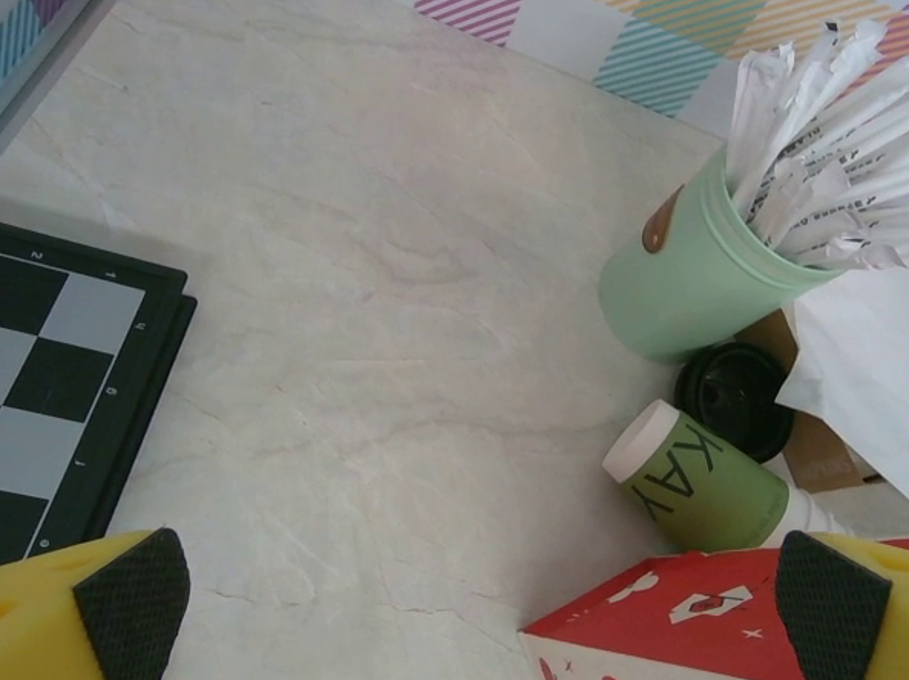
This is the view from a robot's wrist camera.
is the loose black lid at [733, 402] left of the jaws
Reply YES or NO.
NO.
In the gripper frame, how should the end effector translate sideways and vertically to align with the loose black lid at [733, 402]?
Right by 193 mm, then down by 170 mm.
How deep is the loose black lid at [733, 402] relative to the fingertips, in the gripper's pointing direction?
About 317 mm.
